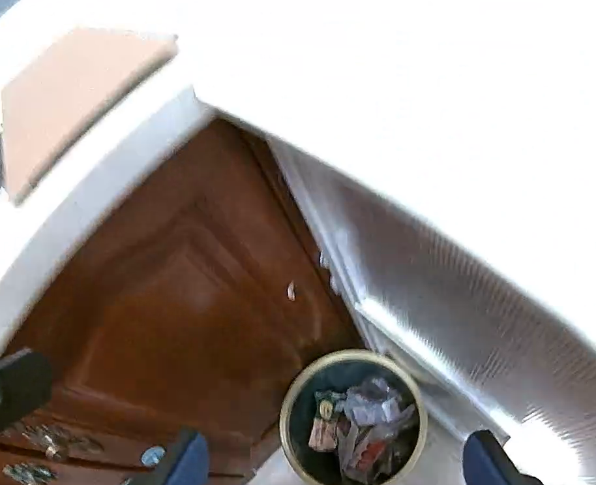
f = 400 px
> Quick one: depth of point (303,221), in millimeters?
423 millimeters.
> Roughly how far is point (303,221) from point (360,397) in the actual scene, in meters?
0.392 meters.
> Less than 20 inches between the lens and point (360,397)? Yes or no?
No.
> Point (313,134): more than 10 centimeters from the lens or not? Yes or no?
Yes.
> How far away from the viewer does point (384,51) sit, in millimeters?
188 millimeters.
